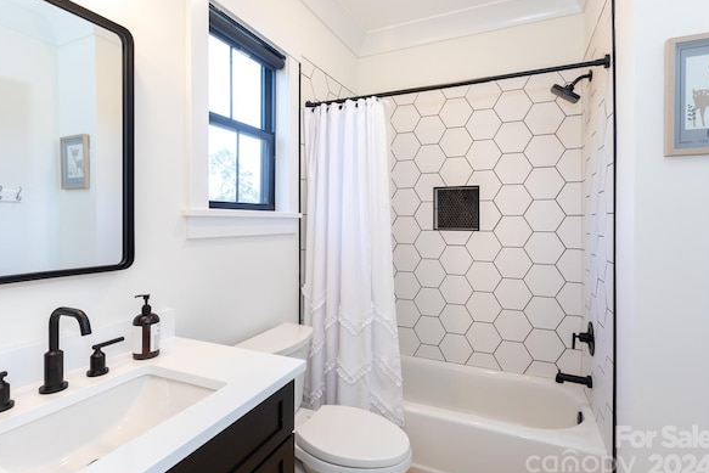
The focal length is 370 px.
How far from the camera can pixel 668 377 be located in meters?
1.20

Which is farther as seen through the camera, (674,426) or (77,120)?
(674,426)

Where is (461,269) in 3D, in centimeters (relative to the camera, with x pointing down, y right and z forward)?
(22, 70, 243)

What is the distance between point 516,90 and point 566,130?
384 mm

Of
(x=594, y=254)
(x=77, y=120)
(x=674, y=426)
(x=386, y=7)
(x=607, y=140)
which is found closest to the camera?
(x=77, y=120)

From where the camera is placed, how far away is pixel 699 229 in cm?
116

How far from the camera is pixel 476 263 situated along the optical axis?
239 cm

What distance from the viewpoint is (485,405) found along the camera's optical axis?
2310 mm

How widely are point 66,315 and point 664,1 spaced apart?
1956 millimetres

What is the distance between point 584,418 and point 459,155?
161cm

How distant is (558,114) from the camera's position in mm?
2188

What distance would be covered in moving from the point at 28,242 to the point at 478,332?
7.47 ft

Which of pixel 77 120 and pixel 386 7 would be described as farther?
pixel 386 7

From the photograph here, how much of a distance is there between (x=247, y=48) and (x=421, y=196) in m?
1.40

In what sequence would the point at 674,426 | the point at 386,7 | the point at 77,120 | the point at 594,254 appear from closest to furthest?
the point at 77,120
the point at 674,426
the point at 594,254
the point at 386,7

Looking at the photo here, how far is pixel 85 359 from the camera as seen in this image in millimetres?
999

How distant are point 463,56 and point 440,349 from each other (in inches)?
77.2

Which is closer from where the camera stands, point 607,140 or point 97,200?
point 97,200

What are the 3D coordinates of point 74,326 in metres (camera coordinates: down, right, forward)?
(0.25, -0.76, 0.99)

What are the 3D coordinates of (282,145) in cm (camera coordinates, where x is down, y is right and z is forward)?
(-47, -37, 188)

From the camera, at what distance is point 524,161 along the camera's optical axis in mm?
2264

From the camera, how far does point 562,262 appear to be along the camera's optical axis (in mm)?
2196

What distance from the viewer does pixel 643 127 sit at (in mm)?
1220
